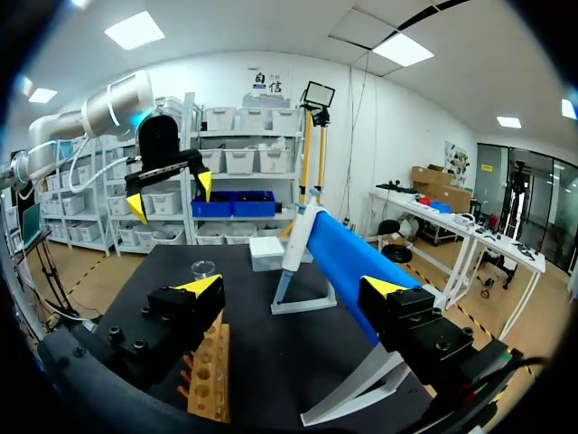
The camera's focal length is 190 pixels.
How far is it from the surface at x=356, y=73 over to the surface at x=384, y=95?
0.58 m

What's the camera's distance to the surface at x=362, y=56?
1.79 m

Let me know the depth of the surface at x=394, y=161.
2.70 m

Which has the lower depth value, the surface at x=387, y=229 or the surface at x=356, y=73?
the surface at x=387, y=229

